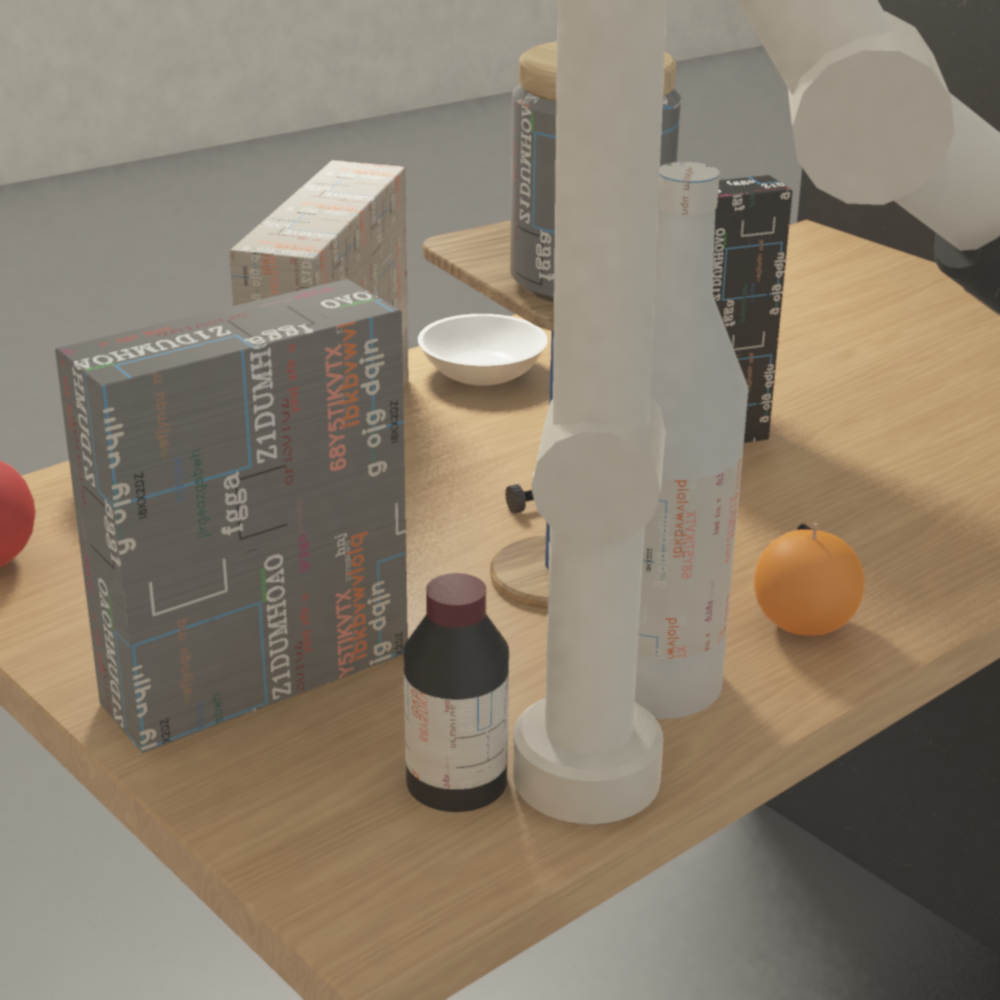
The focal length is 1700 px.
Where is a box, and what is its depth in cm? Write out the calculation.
Location: (239, 505)
Edge pixels: (225, 308), (275, 702)
Span in the image = √((275 − 225)² + (702 − 308)²) = 397 px
Actual span ≈ 22.3 cm
Depth = focal length × actual span ÷ span in the image = 1700 × 22.3 ÷ 397 = 95.5 cm
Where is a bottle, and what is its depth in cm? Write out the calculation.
Location: (692, 459)
Edge pixels: (683, 716), (709, 165)
Span in the image = √((709 − 683)² + (716 − 165)²) = 552 px
Actual span ≈ 30.5 cm
Depth = focal length × actual span ÷ span in the image = 1700 × 30.5 ÷ 552 = 93.9 cm
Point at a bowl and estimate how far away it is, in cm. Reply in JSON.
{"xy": [482, 347], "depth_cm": 137.0}
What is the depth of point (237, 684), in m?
0.929
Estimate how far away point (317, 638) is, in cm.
95.0
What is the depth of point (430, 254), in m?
0.986
